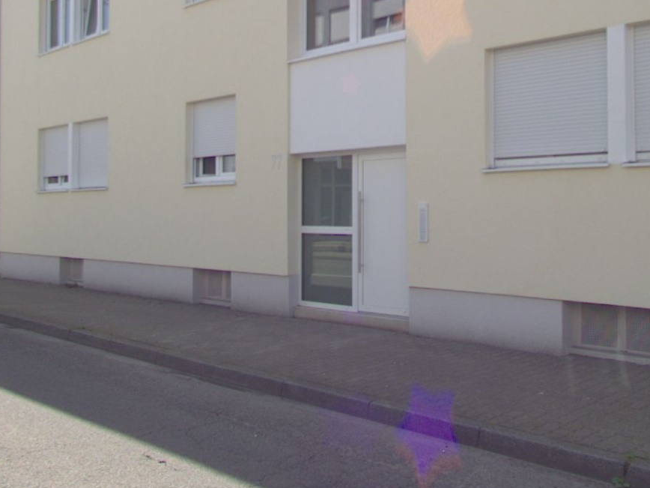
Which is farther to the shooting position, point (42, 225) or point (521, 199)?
point (42, 225)

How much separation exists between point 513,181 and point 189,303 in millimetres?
5974

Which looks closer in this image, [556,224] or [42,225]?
[556,224]

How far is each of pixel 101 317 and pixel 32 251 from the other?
5.30m

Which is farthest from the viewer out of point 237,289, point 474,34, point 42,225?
point 42,225

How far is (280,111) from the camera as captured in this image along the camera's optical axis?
10.1m

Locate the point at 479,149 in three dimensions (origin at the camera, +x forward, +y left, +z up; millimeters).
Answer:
(7912, -1661, 980)

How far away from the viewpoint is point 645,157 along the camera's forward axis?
6819 millimetres

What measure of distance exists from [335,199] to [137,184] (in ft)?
14.3

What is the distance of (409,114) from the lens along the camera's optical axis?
859 centimetres

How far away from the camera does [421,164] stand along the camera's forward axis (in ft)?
27.8

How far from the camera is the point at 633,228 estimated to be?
680 cm

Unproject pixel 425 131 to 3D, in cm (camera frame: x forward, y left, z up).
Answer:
(842, -115, 124)

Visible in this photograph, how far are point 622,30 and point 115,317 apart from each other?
7.97 meters

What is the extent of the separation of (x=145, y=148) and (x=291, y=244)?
12.6 ft

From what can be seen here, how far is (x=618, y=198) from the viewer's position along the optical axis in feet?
22.6

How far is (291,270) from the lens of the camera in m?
10.2

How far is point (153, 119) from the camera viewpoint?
12.4 meters

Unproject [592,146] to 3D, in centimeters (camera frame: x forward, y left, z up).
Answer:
(714, -260, 92)

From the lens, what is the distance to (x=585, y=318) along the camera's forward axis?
7438 mm

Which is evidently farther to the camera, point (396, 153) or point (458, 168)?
point (396, 153)

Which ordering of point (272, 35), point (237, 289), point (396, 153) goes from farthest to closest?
point (237, 289)
point (272, 35)
point (396, 153)

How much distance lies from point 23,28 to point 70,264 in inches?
203
